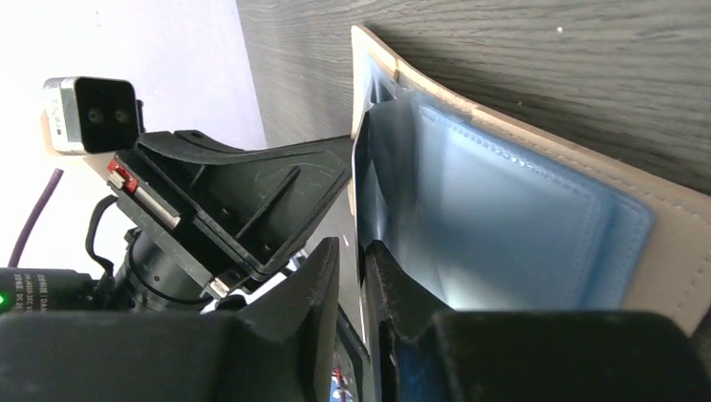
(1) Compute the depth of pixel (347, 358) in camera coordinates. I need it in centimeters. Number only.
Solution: 37.6
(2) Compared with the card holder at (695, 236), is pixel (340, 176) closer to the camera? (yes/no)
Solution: no
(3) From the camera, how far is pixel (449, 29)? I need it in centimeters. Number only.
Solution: 12.6
